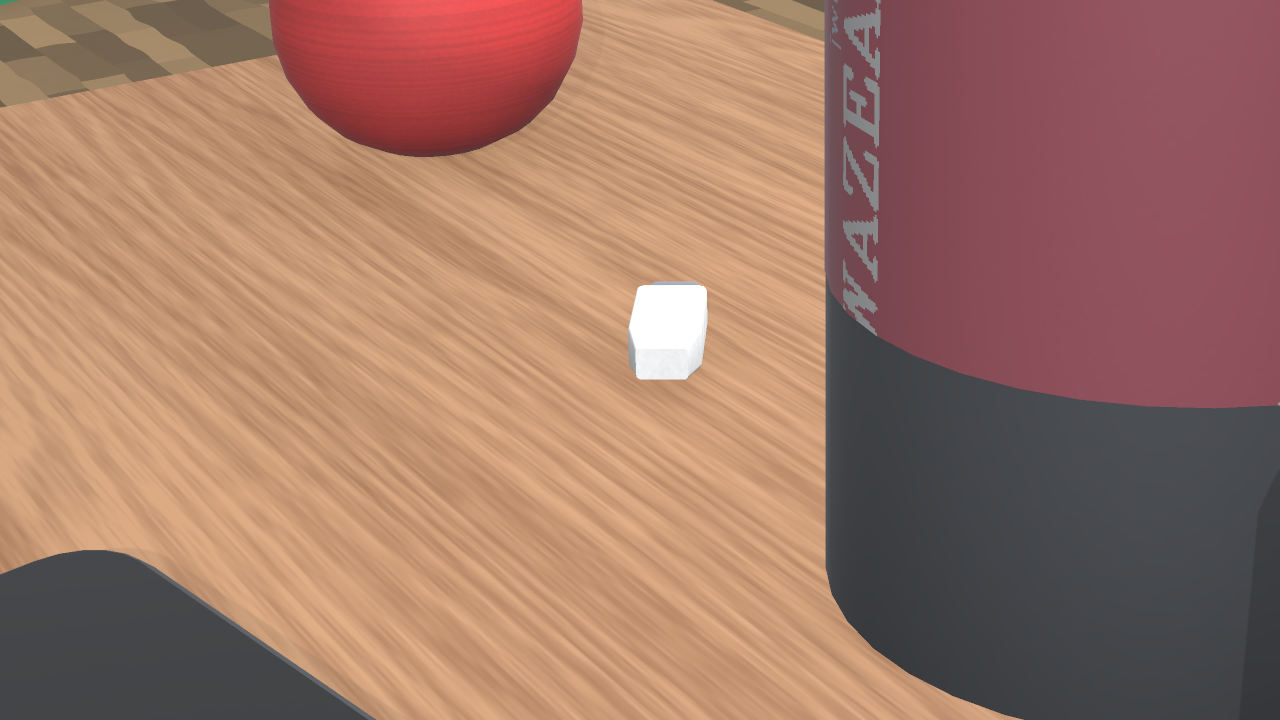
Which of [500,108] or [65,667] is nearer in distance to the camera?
[65,667]

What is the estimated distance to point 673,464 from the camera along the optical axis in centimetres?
29.9

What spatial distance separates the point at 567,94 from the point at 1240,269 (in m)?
0.259

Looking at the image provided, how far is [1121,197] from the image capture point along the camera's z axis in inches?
8.31

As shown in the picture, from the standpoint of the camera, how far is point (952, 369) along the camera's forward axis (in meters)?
0.229

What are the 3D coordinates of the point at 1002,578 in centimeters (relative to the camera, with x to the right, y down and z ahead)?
(3.9, 2.4, 23.4)

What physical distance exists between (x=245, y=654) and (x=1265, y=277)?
4.59 inches

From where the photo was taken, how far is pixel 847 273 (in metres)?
0.241

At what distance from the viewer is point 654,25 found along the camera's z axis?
19.75 inches

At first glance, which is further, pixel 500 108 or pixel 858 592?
pixel 500 108

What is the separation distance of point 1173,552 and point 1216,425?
15mm

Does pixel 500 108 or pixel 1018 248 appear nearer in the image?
pixel 1018 248

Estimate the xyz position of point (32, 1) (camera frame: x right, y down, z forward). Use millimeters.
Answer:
(-899, -531, 3213)

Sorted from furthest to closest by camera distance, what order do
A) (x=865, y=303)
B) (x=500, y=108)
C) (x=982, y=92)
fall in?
(x=500, y=108) > (x=865, y=303) > (x=982, y=92)

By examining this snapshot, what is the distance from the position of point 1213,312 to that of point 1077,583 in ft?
0.112

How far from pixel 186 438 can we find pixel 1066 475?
0.139 meters

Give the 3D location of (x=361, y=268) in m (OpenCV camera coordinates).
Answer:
(-0.047, -0.016, 0.369)

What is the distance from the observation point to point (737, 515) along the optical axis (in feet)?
0.934

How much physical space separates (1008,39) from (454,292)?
6.43 inches

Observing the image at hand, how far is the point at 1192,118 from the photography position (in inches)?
8.12

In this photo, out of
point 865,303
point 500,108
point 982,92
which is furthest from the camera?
point 500,108

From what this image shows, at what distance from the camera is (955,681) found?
9.58 inches

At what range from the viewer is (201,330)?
34.7cm
